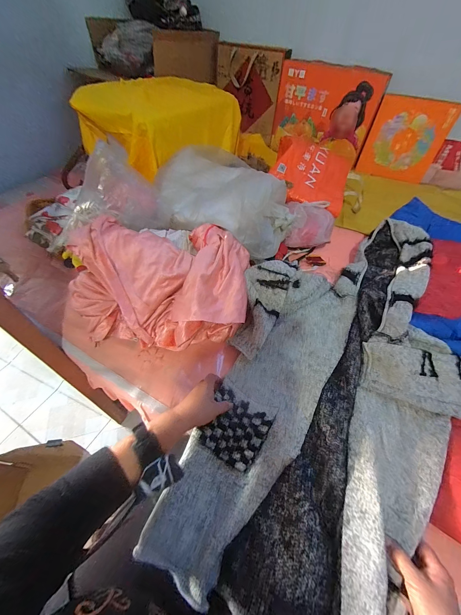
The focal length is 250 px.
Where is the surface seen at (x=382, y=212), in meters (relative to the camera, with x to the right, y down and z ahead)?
(0.614, -0.384, 0.991)

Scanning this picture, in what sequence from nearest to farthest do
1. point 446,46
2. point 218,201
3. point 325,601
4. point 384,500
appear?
point 325,601
point 384,500
point 218,201
point 446,46

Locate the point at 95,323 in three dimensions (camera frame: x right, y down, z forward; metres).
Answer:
(-0.300, 0.035, 0.547)

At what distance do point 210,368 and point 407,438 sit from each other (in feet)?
1.327

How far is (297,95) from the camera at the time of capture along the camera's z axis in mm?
1120

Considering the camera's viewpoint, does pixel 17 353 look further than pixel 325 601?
Yes

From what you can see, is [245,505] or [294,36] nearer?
[245,505]

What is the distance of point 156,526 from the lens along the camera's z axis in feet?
1.266

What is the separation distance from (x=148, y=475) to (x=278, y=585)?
244 mm

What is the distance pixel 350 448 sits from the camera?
1.479 feet

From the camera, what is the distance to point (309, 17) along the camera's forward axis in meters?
1.176

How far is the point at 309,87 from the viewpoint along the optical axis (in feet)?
3.565

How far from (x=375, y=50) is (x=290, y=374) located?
5.430 ft

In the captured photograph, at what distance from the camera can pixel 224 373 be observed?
0.553 m

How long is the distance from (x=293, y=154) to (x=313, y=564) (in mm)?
1049

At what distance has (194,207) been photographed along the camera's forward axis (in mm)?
691

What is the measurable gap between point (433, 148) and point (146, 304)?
1363 mm

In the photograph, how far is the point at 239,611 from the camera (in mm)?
351

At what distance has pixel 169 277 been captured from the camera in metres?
0.551

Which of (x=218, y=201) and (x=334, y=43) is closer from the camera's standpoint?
(x=218, y=201)

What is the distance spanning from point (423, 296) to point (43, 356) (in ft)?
3.002

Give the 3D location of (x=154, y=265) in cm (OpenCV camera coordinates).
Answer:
(-16.9, -9.3, 54.3)

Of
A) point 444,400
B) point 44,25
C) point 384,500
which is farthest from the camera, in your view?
point 44,25
